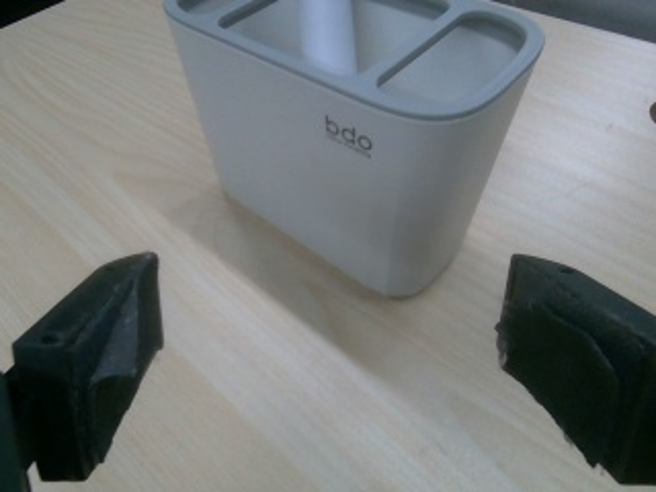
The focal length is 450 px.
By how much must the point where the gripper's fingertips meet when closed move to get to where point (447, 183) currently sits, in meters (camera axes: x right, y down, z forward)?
(0.043, -0.029, 0.049)

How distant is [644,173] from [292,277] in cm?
21.9

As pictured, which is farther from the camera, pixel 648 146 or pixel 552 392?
pixel 648 146

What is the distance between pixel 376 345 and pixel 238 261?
8.5cm

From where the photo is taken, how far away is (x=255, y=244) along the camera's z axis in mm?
247

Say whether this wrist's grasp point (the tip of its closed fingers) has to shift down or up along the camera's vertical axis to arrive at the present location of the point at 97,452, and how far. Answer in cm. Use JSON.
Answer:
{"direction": "down", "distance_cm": 2.6}

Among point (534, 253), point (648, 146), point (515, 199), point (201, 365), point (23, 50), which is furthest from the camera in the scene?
point (23, 50)

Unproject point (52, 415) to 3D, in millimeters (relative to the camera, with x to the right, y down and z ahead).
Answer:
(-41, 25, 62)

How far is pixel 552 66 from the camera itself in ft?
1.143

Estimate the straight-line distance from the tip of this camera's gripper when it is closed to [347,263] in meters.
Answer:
0.109

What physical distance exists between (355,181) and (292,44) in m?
0.089

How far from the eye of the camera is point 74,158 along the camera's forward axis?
290mm

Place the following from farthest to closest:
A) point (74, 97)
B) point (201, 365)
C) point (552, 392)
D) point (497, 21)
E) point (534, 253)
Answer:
1. point (74, 97)
2. point (534, 253)
3. point (201, 365)
4. point (497, 21)
5. point (552, 392)

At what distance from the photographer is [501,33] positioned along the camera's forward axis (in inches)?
6.80

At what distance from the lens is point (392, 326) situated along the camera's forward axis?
217 mm

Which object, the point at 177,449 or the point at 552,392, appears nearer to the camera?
the point at 552,392

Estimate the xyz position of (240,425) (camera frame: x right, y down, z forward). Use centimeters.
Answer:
(-3.8, 7.7, 18.9)

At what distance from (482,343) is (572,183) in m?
0.126

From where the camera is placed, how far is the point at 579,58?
35.5 centimetres

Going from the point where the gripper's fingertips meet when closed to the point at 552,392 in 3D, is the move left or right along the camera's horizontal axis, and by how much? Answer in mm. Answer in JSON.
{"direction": "right", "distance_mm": 43}

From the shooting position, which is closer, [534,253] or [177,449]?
[177,449]

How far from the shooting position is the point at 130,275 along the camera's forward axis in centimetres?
8.2

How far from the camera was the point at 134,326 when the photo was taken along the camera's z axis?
0.082 m

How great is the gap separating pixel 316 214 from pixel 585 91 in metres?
0.242

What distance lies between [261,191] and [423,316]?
0.103 metres

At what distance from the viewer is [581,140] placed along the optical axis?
29.9 cm

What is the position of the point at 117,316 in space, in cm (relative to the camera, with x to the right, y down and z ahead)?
(-3.7, 1.2, 7.5)
